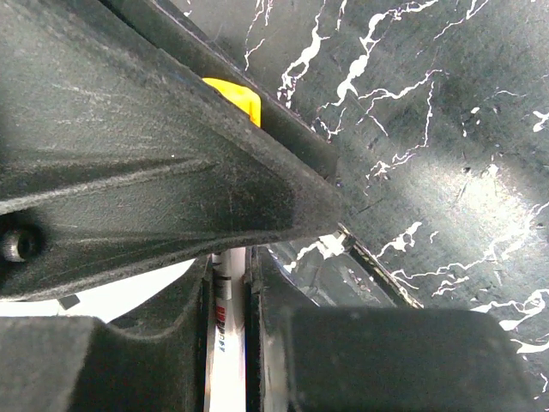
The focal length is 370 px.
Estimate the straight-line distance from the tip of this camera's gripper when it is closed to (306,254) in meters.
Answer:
0.167

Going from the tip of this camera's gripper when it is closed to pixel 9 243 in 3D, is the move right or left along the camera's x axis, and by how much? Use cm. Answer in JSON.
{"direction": "left", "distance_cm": 4.0}

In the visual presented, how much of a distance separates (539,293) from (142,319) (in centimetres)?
23.2

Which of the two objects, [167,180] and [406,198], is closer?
[167,180]

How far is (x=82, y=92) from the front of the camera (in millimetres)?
65

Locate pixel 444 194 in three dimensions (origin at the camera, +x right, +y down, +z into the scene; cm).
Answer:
(10.2, -0.7, 22.9)

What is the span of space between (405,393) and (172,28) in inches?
3.16

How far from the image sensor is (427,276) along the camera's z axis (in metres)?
0.254

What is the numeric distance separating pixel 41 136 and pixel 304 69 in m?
0.208

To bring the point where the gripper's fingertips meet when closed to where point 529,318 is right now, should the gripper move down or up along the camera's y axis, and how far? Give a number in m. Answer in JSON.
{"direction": "down", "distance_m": 0.048}

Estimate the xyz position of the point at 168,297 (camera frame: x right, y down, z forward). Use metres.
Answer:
(-0.026, 0.022, 0.090)

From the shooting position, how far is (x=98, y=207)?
0.081m

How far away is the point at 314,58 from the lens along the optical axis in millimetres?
245

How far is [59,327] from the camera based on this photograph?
0.104 ft

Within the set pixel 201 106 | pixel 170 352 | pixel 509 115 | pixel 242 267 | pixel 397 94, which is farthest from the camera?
pixel 397 94

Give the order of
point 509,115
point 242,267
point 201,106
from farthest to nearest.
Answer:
point 509,115 → point 242,267 → point 201,106

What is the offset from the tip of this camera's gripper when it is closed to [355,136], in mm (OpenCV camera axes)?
(69, -64, 99)

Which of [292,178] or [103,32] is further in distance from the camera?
[292,178]

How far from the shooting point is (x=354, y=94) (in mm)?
238

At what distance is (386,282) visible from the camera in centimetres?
27.6

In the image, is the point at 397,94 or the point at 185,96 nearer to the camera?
the point at 185,96

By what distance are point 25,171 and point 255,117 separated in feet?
0.160

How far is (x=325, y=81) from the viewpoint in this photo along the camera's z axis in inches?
9.66

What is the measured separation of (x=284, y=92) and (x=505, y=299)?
194mm

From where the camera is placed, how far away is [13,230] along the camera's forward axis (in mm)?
78

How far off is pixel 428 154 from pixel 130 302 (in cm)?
45.7

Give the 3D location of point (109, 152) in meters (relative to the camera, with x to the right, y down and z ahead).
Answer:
(-0.033, -0.011, 0.073)
